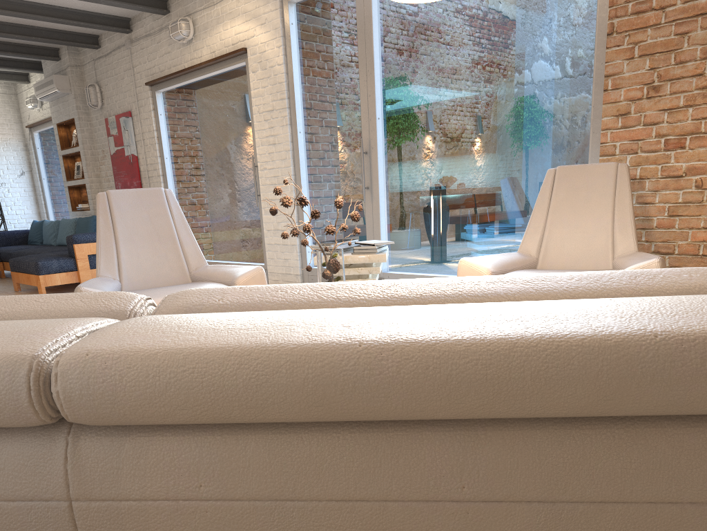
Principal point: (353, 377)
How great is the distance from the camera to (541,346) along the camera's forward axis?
1.98ft

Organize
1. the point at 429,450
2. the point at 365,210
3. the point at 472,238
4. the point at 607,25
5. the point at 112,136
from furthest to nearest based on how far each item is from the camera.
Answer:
the point at 112,136
the point at 365,210
the point at 472,238
the point at 607,25
the point at 429,450

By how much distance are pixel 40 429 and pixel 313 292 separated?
401mm

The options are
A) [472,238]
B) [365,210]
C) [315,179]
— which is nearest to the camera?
[472,238]

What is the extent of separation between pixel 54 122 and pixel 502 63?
745 centimetres

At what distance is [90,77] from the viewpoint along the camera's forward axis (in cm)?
819

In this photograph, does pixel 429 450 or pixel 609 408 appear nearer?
pixel 609 408

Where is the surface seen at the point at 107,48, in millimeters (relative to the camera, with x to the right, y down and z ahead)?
(-3139, -4201, 7677)

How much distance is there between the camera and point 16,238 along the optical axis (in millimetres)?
9600

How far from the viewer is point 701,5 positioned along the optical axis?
320 cm

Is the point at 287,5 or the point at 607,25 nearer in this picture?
the point at 607,25

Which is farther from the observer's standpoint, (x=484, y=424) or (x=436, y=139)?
(x=436, y=139)

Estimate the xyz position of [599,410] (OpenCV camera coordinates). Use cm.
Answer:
(25, 3, 61)

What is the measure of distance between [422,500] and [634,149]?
3.66m

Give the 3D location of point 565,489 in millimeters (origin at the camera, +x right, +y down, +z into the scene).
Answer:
(228, 119, 647)

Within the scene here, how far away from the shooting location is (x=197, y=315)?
30.5 inches

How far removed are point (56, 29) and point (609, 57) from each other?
6849mm

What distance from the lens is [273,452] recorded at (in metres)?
0.67

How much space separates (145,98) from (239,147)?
1.87m

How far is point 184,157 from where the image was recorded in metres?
7.20

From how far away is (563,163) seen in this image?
401cm

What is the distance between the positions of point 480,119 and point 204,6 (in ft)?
11.6

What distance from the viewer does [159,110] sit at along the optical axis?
727 cm
